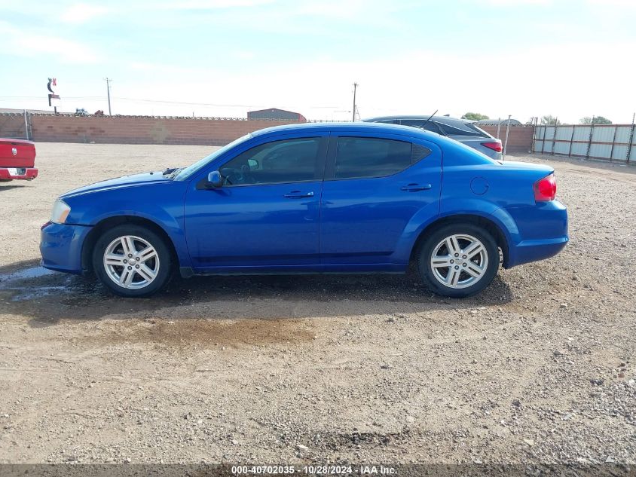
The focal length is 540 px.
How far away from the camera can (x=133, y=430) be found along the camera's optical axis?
3060mm

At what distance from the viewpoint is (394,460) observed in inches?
112

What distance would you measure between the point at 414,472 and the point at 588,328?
2.65 metres

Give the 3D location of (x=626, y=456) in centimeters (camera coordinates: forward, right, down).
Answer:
(286, 163, 115)

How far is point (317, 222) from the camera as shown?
5113 mm

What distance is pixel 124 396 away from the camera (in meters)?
3.43

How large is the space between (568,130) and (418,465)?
115ft

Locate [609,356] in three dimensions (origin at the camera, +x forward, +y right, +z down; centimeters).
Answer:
(408, 218, 88)

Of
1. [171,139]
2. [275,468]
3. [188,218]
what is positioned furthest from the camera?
[171,139]

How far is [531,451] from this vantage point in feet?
9.53

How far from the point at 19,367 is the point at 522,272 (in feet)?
16.6

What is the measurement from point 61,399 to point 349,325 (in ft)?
7.47

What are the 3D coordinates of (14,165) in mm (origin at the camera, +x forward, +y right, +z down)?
(12792, -7140, -1721)

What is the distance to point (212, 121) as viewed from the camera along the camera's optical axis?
41181mm

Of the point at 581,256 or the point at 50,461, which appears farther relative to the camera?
the point at 581,256

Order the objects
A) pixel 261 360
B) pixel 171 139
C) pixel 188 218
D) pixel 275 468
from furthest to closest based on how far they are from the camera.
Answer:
pixel 171 139, pixel 188 218, pixel 261 360, pixel 275 468

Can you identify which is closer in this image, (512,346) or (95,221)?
(512,346)

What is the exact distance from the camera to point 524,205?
17.1 ft

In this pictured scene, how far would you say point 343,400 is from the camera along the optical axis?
3416mm

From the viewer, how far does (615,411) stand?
3.31m

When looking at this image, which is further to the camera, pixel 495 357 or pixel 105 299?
pixel 105 299

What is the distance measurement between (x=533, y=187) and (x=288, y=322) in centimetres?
269

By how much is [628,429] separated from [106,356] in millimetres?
3461
